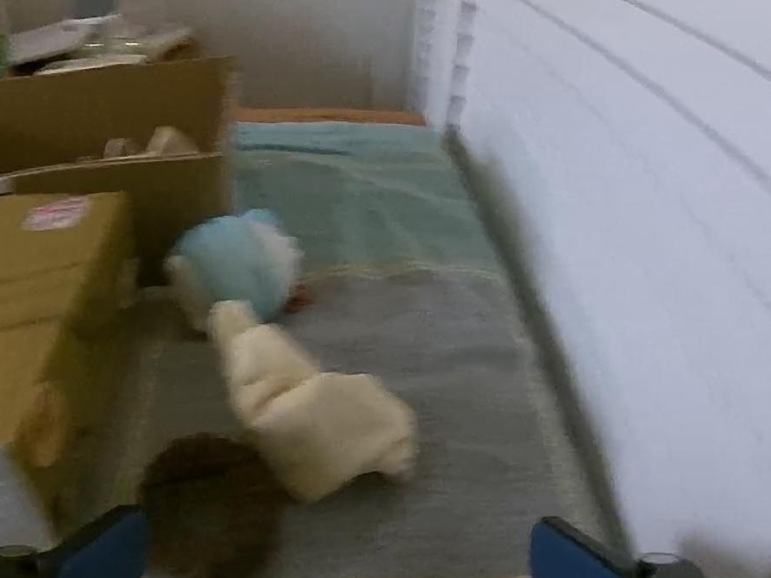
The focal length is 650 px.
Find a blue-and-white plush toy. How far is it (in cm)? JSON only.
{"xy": [248, 258], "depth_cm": 23.6}
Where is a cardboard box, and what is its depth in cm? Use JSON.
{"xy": [38, 134], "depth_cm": 34.4}
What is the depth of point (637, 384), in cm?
20.3
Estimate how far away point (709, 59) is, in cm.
14.7
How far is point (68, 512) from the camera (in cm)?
18.0
